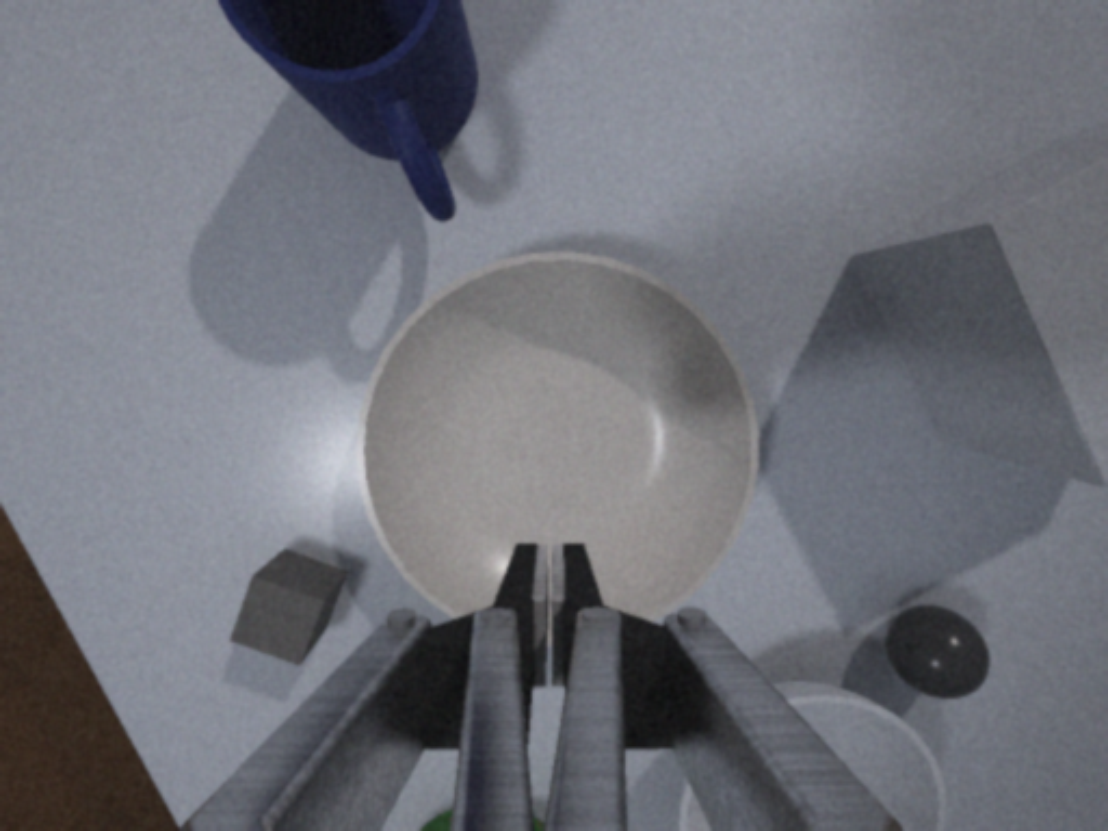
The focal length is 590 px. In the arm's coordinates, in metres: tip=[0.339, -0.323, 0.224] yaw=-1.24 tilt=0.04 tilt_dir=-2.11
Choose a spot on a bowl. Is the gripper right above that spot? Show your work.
Bowl: pixel (557, 433)
Spot straight below the gripper: (547, 457)
Error right in the image ~ 0.005 m
Error up in the image ~ 0.010 m
Image right, in the arm's axes = (cos(yaw), sin(yaw)) = (cos(-1.24), sin(-1.24)) = (0.325, -0.946)
Image up, in the arm's axes = (-sin(yaw), cos(yaw)) = (0.946, 0.325)
Move = error right * image right + error up * image up = 0.005 * (0.325, -0.946) + 0.010 * (0.946, 0.325) = (0.011, -0.001) m
Target = tip + move = (0.339, -0.323) + (0.011, -0.001) = (0.350, -0.324) m
Distance to move = sqrt(0.011**2 + (-0.001)**2) = 0.011 m
Lined up (within 0.02 m)? 0.011 < 0.02, so yes
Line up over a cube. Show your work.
Cube: pixel (288, 607)
Spot straight below the gripper: (547, 457)
Error right in the image ~ -0.109 m
Error up in the image ~ -0.057 m
Image right, in the arm's axes = (cos(yaw), sin(yaw)) = (cos(-1.24), sin(-1.24)) = (0.325, -0.946)
Image up, in the arm's axes = (-sin(yaw), cos(yaw)) = (0.946, 0.325)
Move = error right * image right + error up * image up = -0.109 * (0.325, -0.946) + (-0.057) * (0.946, 0.325) = (-0.089, 0.085) m
Target = tip + move = (0.339, -0.323) + (-0.089, 0.085) = (0.250, -0.238) m
Distance to move = sqrt((-0.089)**2 + 0.085**2) = 0.123 m
Lined up before moving (within 0.02 m)? 0.123 >= 0.02, so no
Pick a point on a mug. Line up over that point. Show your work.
Mug: pixel (386, 83)
Spot straight below the gripper: (547, 457)
Error right in the image ~ -0.048 m
Error up in the image ~ 0.132 m
Image right, in the arm's axes = (cos(yaw), sin(yaw)) = (cos(-1.24), sin(-1.24)) = (0.325, -0.946)
Image up, in the arm's axes = (-sin(yaw), cos(yaw)) = (0.946, 0.325)
Move = error right * image right + error up * image up = -0.048 * (0.325, -0.946) + 0.132 * (0.946, 0.325) = (0.109, 0.088) m
Target = tip + move = (0.339, -0.323) + (0.109, 0.088) = (0.448, -0.235) m
Distance to move = sqrt(0.109**2 + 0.088**2) = 0.140 m
Lined up before moving (within 0.02 m)? 0.140 >= 0.02, so no
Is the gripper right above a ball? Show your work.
Ball: pixel (938, 652)
Spot straight below the gripper: (547, 457)
Error right in the image ~ 0.165 m
Error up in the image ~ -0.081 m
Image right, in the arm's axes = (cos(yaw), sin(yaw)) = (cos(-1.24), sin(-1.24)) = (0.325, -0.946)
Image up, in the arm's axes = (-sin(yaw), cos(yaw)) = (0.946, 0.325)
Move = error right * image right + error up * image up = 0.165 * (0.325, -0.946) + (-0.081) * (0.946, 0.325) = (-0.023, -0.182) m
Target = tip + move = (0.339, -0.323) + (-0.023, -0.182) = (0.316, -0.505) m
Distance to move = sqrt((-0.023)**2 + (-0.182)**2) = 0.183 m
Lined up (within 0.02 m)? 0.183 >= 0.02, so no
